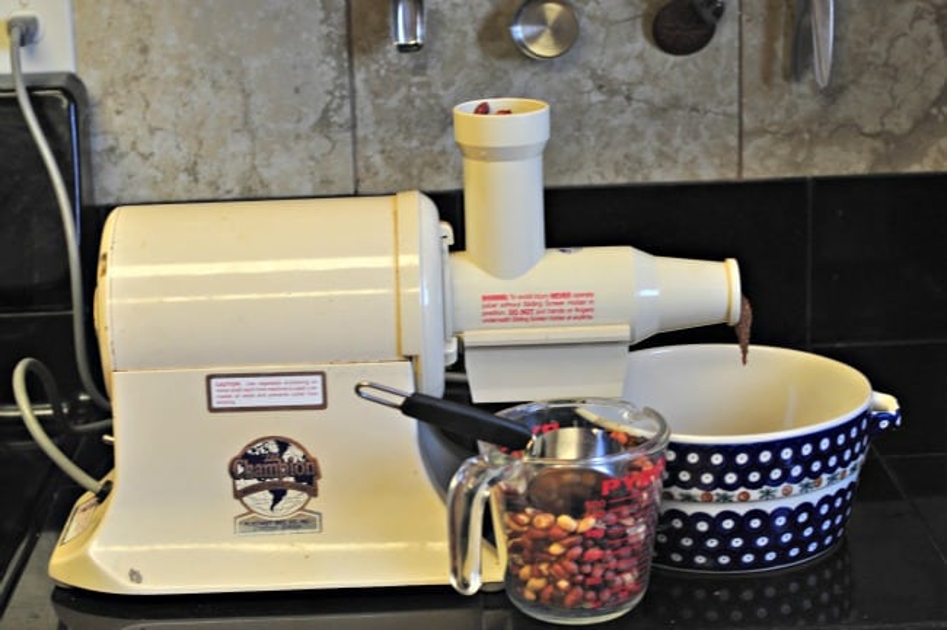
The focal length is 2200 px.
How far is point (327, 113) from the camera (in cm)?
160.6
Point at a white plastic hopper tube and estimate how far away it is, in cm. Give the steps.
Location: (503, 181)
Edge pixels: (500, 98), (506, 277)
Size in pixels = √((506 − 500)² + (277 − 98)²) = 179 px
Physical size ≈ 11.5 cm
Depth = focal length × physical size ÷ size in pixels = 2200 × 11.5 ÷ 179 = 141.3 cm
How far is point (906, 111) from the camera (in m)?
1.614
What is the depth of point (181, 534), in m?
1.410
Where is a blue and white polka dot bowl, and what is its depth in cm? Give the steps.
Location: (755, 452)
Edge pixels: (656, 543), (851, 368)
Size in pixels = √((851 − 656)² + (543 − 368)²) = 262 px
Physical size ≈ 17.0 cm
Depth = focal length × physical size ÷ size in pixels = 2200 × 17.0 ÷ 262 = 142.7 cm
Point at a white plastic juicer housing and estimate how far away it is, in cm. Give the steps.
Location: (300, 350)
Edge pixels: (56, 549), (732, 263)
Size in pixels = √((732 − 56)² + (549 − 263)²) = 734 px
Physical size ≈ 46.9 cm
Depth = focal length × physical size ÷ size in pixels = 2200 × 46.9 ÷ 734 = 140.6 cm
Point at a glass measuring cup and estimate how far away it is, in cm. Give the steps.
Location: (564, 509)
Edge pixels: (509, 594), (634, 407)
Size in pixels = √((634 − 509)² + (594 − 407)²) = 225 px
Physical size ≈ 13.9 cm
Depth = focal length × physical size ÷ size in pixels = 2200 × 13.9 ÷ 225 = 135.9 cm
